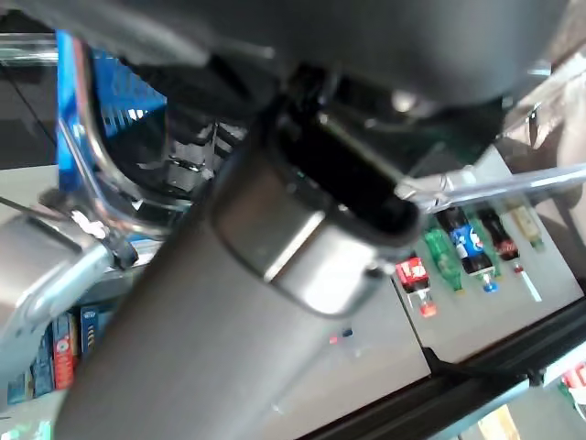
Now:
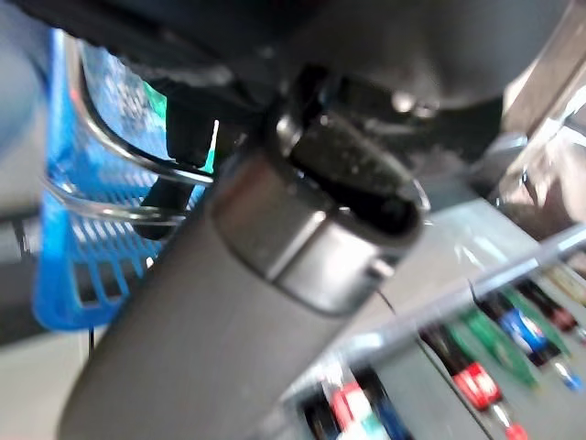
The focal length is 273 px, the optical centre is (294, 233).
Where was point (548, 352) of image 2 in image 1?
[481, 263]
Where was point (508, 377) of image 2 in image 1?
[441, 280]
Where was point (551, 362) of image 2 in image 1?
[480, 272]
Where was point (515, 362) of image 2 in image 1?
[451, 272]
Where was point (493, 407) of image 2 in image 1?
[419, 290]
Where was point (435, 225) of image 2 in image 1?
hidden
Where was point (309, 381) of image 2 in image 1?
hidden
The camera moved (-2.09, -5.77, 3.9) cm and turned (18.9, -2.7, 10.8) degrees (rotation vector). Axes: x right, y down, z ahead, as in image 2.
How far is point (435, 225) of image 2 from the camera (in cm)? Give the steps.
Match in image 1: hidden, so can't triangulate
Depth ≈ 112.7 cm
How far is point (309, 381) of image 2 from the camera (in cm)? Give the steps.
Match in image 1: hidden, so can't triangulate
Depth ≈ 46.7 cm
